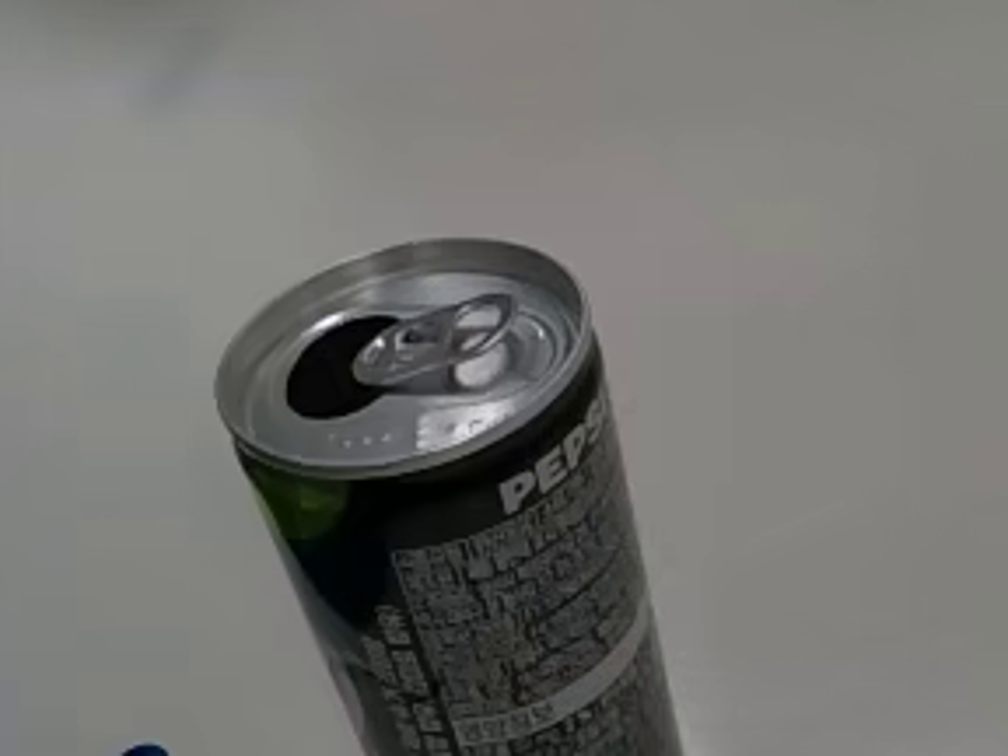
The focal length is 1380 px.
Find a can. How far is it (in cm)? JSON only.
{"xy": [446, 477], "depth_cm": 17.1}
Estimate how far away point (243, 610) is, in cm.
28.9
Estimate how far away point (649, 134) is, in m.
0.449
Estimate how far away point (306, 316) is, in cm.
19.6
